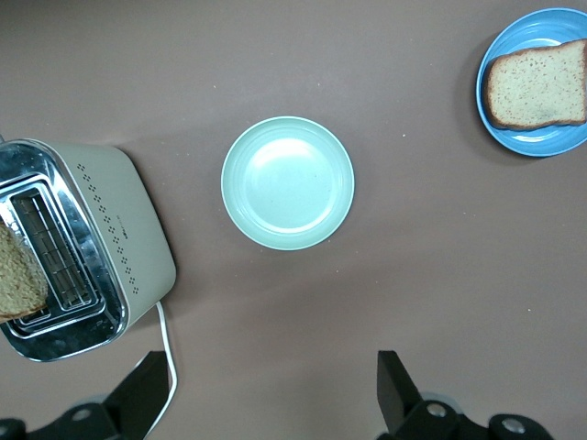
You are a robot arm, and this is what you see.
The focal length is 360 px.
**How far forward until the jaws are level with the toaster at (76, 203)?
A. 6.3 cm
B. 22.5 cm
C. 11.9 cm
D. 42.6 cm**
B. 22.5 cm

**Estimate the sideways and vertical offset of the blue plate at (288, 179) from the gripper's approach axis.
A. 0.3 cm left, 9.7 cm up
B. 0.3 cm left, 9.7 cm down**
A. 0.3 cm left, 9.7 cm up

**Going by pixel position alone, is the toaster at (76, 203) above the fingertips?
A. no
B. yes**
B. yes

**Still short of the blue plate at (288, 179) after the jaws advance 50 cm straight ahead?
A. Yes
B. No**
B. No

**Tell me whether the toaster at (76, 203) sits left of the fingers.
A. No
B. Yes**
B. Yes

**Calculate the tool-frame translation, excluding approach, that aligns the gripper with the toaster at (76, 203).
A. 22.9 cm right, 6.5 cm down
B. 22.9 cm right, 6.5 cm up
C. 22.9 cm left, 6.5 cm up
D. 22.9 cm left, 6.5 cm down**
C. 22.9 cm left, 6.5 cm up

